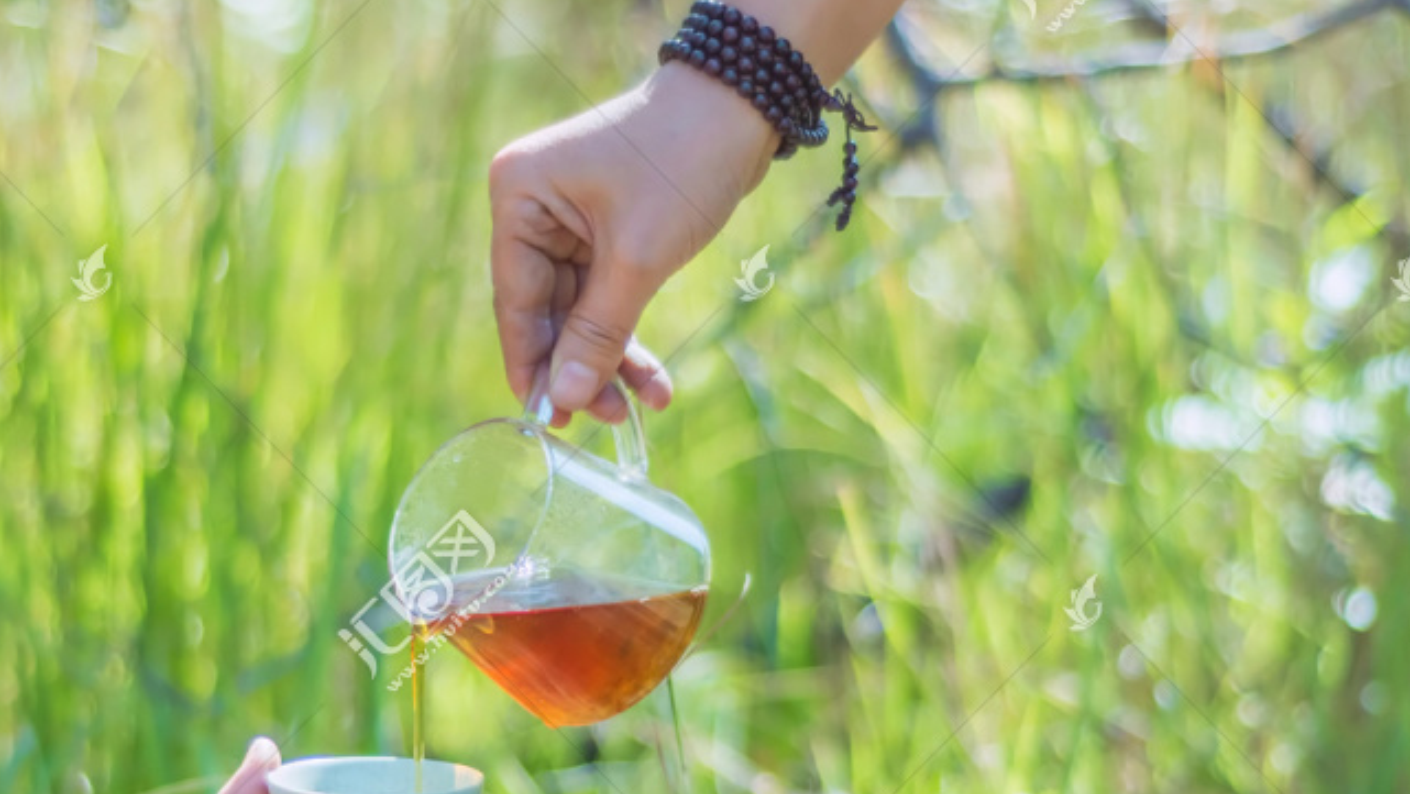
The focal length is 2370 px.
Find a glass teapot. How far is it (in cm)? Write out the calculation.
Position in the image: (551, 564)
Edge pixels: (423, 467), (678, 660)
Span in the image = sqrt((678 - 423)**2 + (660 - 467)**2) = 320 px
Actual span ~ 10.7 cm
Distance = focal length * actual span / span in the image = 2370 * 10.7 / 320 = 79.2 cm
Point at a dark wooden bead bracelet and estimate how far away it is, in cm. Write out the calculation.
Position in the image: (770, 84)
Edge pixels: (689, 9), (858, 170)
Span in the image = sqrt((858 - 689)**2 + (170 - 9)**2) = 233 px
Actual span ~ 7.9 cm
Distance = focal length * actual span / span in the image = 2370 * 7.9 / 233 = 80.4 cm
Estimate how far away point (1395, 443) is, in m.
1.07
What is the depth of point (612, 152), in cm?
79.2
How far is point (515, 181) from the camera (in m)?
0.81
